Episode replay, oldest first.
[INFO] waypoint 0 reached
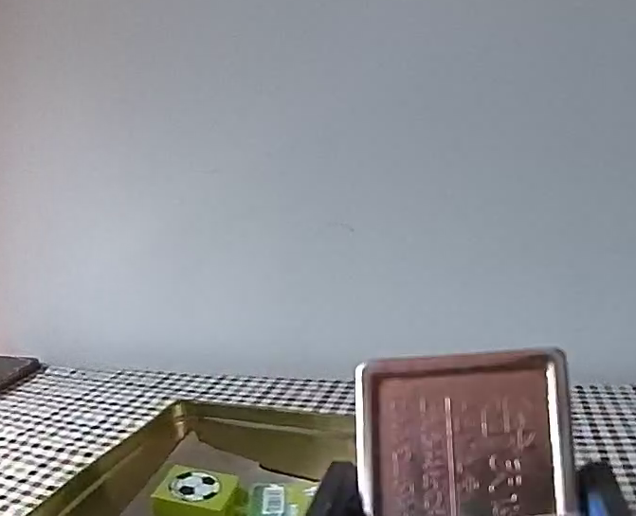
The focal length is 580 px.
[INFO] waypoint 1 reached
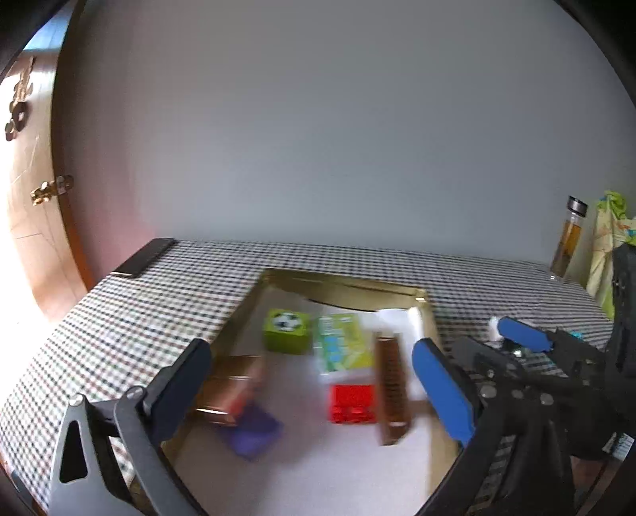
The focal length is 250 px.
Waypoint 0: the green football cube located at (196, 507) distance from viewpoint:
251mm.
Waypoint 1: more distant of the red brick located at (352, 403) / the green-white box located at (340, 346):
The green-white box.
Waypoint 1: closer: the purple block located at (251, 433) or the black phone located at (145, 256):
The purple block.
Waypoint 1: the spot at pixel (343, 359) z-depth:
199mm.
